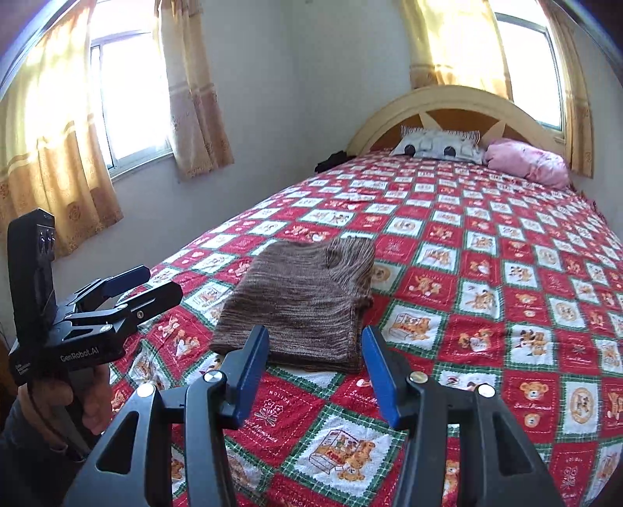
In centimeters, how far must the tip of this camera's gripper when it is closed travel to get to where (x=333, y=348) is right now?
16.0

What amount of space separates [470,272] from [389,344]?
231 mm

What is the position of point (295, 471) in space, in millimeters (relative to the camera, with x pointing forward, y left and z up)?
(169, 18, -197)

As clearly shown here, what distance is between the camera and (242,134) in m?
1.53

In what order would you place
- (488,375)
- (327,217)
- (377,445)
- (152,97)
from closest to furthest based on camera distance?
(377,445) → (488,375) → (327,217) → (152,97)

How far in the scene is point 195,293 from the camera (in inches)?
17.05

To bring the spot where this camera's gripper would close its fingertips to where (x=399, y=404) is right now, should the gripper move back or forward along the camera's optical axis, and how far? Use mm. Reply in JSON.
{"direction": "back", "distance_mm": 63}

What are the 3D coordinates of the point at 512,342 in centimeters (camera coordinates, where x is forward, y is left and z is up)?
(22.8, -26.8, -10.0)

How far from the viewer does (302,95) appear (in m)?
1.83

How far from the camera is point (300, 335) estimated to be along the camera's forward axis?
30.1cm

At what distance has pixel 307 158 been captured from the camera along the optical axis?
2.19 meters

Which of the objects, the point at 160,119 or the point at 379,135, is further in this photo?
the point at 379,135

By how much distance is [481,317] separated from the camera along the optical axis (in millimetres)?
284

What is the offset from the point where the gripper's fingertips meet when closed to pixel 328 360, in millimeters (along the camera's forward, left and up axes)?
(134, -15, -71)

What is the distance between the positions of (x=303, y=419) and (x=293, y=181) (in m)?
2.11

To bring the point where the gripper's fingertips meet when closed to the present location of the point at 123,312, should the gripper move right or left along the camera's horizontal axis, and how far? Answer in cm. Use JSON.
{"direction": "left", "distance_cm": 11.7}

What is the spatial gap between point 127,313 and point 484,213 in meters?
0.78

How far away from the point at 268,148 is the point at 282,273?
1733 millimetres

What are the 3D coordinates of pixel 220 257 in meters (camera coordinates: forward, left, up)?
(0.544, 0.224, 0.026)

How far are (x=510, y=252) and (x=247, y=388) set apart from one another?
56.2cm

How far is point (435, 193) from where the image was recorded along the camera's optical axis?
74.6 cm

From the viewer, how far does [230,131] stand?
4.685ft

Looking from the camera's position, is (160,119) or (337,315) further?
(160,119)

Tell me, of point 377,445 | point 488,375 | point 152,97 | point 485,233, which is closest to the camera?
point 377,445

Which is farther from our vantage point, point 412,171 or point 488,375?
point 412,171

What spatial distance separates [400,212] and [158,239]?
1327mm

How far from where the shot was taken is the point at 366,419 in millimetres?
205
